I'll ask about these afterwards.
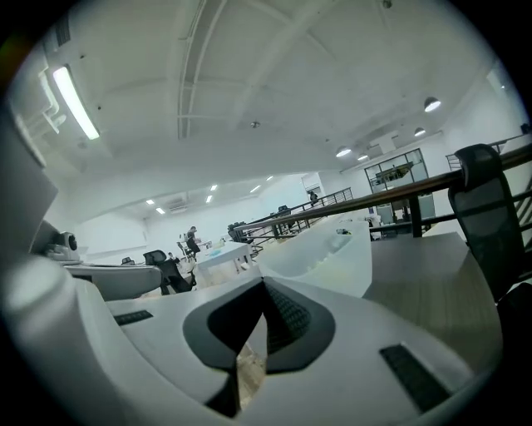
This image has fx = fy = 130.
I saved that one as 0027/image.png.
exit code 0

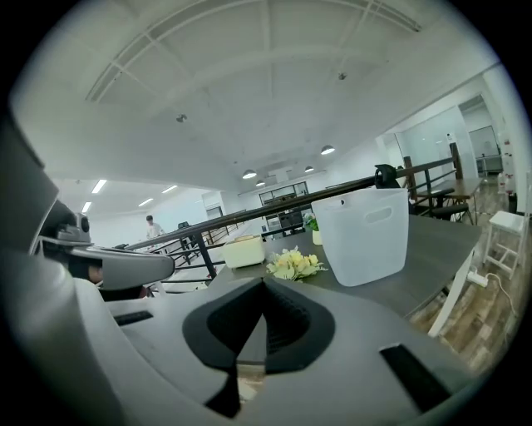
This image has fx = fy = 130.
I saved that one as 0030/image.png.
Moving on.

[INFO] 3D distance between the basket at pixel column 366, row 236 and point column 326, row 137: 5.78 meters
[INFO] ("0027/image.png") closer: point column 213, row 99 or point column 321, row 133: point column 213, row 99
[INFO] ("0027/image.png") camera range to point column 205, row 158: 2.59 meters
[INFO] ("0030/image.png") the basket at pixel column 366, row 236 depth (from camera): 0.24 meters
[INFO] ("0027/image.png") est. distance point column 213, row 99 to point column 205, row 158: 1.26 meters
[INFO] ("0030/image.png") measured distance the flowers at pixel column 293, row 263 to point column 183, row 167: 3.52 meters
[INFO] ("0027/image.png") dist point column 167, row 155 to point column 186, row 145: 0.48 meters
